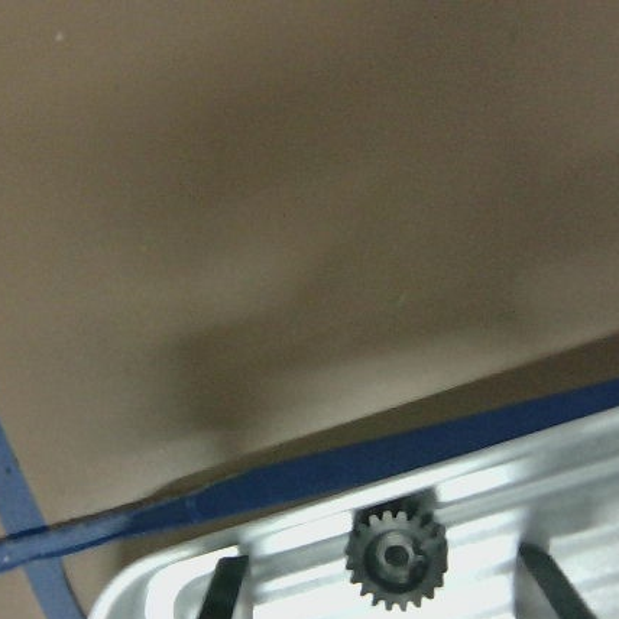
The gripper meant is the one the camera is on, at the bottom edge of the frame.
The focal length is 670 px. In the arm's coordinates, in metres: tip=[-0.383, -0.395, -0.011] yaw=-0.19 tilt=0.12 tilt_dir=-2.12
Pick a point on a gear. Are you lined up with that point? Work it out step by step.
Gear: at (395, 550)
Spot straight below the gripper: (382, 589)
Gap right in the image ~ 0.003 m
Gap up in the image ~ 0.017 m
Image right, in the arm's axes = (cos(yaw), sin(yaw)) = (cos(-0.19), sin(-0.19)) = (0.982, -0.189)
Image up, in the arm's axes = (-sin(yaw), cos(yaw)) = (0.189, 0.982)
Move = gap right * image right + gap up * image up = 0.003 * (0.982, -0.189) + 0.017 * (0.189, 0.982) = (0.006, 0.016) m
New position = tip + move = (-0.383, -0.395) + (0.006, 0.016) = (-0.377, -0.379) m
Length of the move = sqrt(0.006**2 + 0.016**2) = 0.017 m
Lined up (within 0.02 m)? 0.017 < 0.02, so yes
